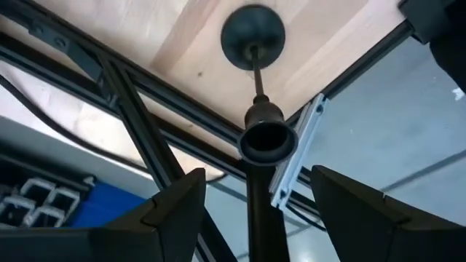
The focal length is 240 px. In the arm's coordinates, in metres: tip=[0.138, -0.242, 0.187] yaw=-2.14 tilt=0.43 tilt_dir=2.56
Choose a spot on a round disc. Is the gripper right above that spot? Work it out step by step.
Round disc: pixel (253, 28)
Going straight down, the gripper lands at: (252, 117)
Error right in the image: about 0.008 m
Error up in the image: about -0.005 m (measured parallel to the ground, though from here the point appears above the landing spot)
Image right, in the arm's axes = (cos(yaw), sin(yaw)) = (cos(-2.14), sin(-2.14)) = (-0.539, -0.842)
Image up, in the arm's axes = (-sin(yaw), cos(yaw)) = (0.842, -0.539)
Move = error right * image right + error up * image up = 0.008 * (-0.539, -0.842) + (-0.005) * (0.842, -0.539) = (-0.009, -0.004) m
Target = tip + move = (0.138, -0.242) + (-0.009, -0.004) = (0.129, -0.246) m
Length of the move = sqrt((-0.009)^2 + (-0.004)^2) = 0.010 m
Lined up (within 0.02 m)? 0.010 < 0.02, so yes
